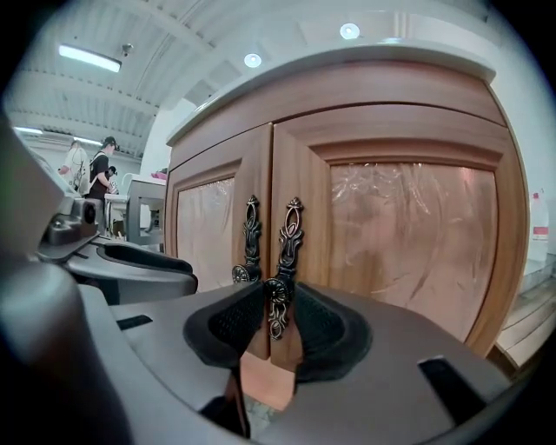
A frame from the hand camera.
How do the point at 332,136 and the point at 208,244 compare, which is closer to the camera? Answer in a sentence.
The point at 332,136 is the nearer one.
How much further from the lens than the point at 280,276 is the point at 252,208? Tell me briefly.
21 mm behind.
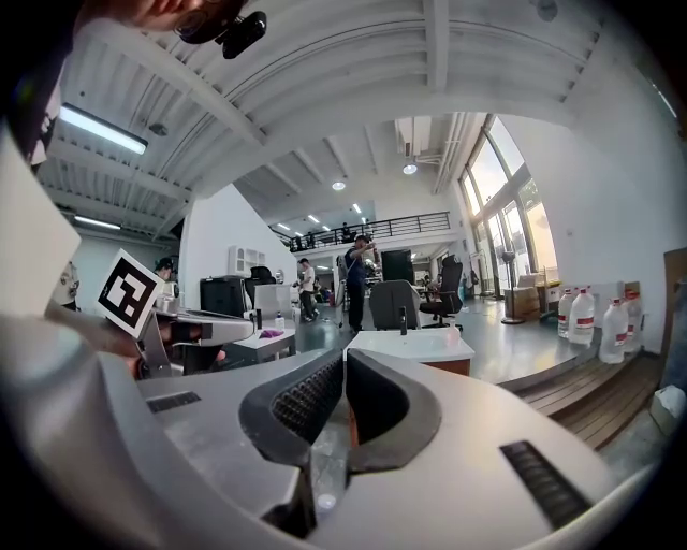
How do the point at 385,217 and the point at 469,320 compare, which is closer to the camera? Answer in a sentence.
The point at 469,320 is the nearer one.
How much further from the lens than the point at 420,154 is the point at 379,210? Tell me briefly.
2055 mm behind.
